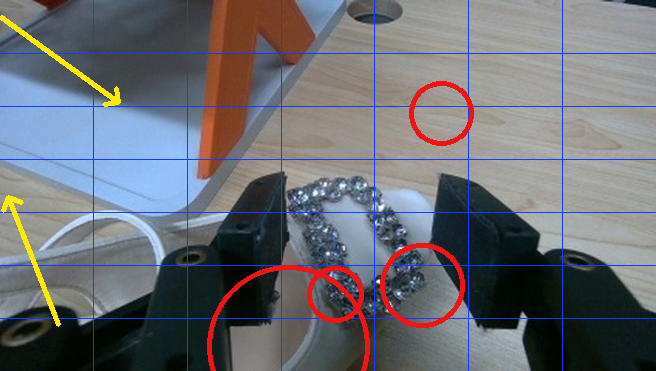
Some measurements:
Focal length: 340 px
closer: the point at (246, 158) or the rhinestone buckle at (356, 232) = The rhinestone buckle at (356, 232)
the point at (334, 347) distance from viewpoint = 4.4 inches
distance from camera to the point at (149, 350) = 1.8 inches
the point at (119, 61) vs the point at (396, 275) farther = The point at (119, 61)
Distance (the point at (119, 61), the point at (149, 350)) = 10.5 inches
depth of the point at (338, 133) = 8.4 inches
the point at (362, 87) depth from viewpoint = 9.4 inches
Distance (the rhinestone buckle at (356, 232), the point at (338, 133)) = 3.9 inches
